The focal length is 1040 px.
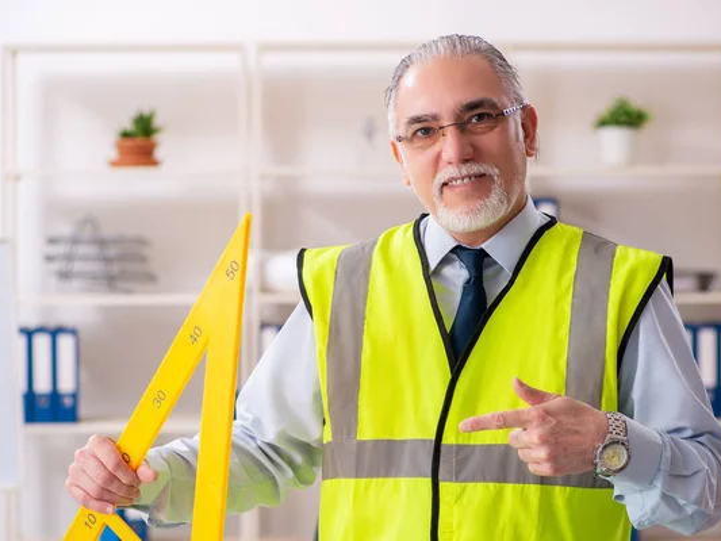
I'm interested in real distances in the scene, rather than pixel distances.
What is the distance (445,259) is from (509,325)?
0.16 metres

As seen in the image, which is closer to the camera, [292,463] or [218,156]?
[292,463]

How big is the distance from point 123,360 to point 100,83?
3.35ft

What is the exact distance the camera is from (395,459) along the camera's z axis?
1.46 meters

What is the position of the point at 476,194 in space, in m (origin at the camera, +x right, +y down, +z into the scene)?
(0.16, -0.11, 1.48)

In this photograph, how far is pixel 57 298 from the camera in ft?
11.6

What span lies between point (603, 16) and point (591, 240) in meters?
2.55

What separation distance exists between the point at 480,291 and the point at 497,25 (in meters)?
2.52

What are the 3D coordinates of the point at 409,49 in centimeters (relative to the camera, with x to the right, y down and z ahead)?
(17, -77, 364)

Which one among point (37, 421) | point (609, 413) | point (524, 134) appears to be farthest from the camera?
point (37, 421)

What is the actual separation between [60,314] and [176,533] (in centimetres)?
91

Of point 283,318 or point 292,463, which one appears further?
point 283,318

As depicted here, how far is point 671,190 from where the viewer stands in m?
3.89

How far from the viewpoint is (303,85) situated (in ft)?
12.6

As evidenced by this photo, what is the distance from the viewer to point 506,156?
4.92ft

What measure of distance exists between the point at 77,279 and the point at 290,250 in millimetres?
783

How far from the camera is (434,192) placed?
4.92 feet

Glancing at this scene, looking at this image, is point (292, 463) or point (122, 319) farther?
point (122, 319)

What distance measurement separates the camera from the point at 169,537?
3.81 m

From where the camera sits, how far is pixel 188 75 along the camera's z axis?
12.5 ft

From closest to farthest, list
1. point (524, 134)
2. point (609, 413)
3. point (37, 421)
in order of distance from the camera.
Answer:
point (609, 413) → point (524, 134) → point (37, 421)

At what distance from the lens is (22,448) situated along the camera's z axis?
351 cm

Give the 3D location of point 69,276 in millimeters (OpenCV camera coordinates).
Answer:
(-1033, 22, 3706)
